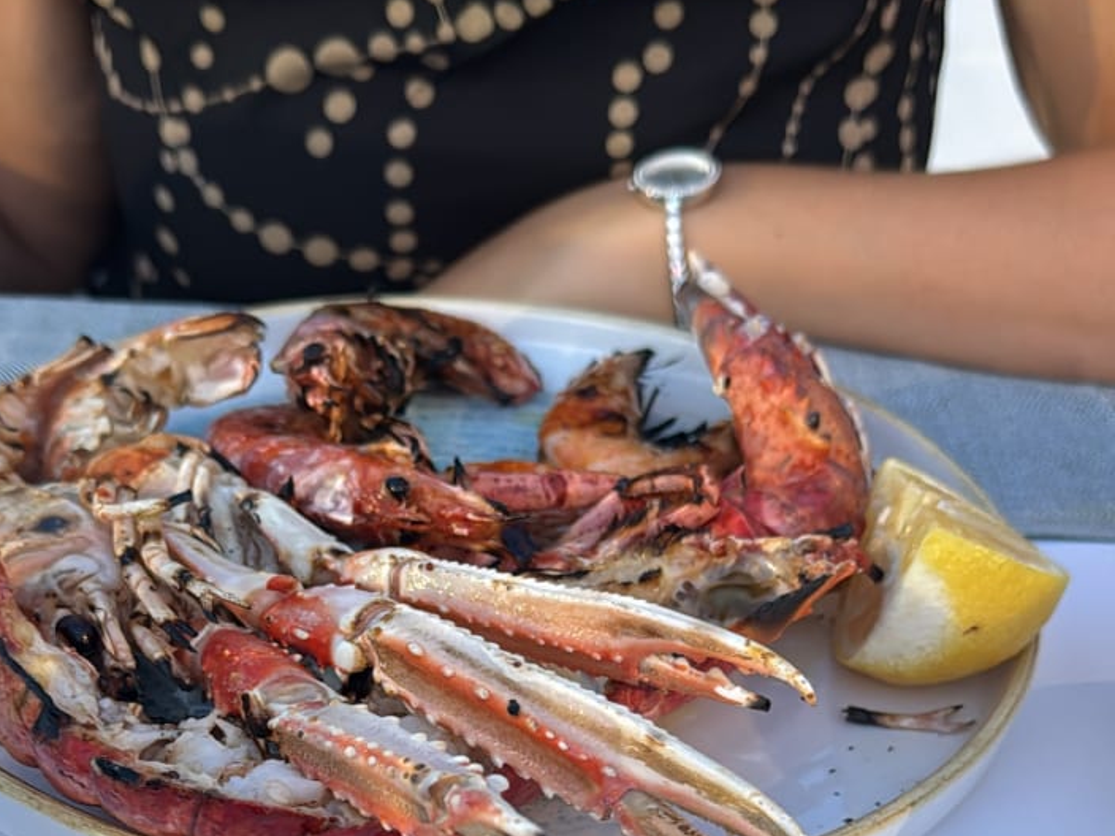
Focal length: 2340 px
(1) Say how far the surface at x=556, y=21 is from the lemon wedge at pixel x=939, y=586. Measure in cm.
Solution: 36.8 cm
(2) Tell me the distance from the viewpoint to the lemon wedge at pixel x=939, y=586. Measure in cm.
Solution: 56.1 cm
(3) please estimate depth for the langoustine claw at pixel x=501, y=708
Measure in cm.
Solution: 49.6 cm
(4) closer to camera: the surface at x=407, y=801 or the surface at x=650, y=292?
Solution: the surface at x=407, y=801
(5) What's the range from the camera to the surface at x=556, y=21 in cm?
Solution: 84.1 cm
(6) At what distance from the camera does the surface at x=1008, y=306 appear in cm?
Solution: 75.3 cm
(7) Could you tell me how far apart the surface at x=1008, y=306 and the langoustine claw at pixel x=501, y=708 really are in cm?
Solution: 33.3 cm
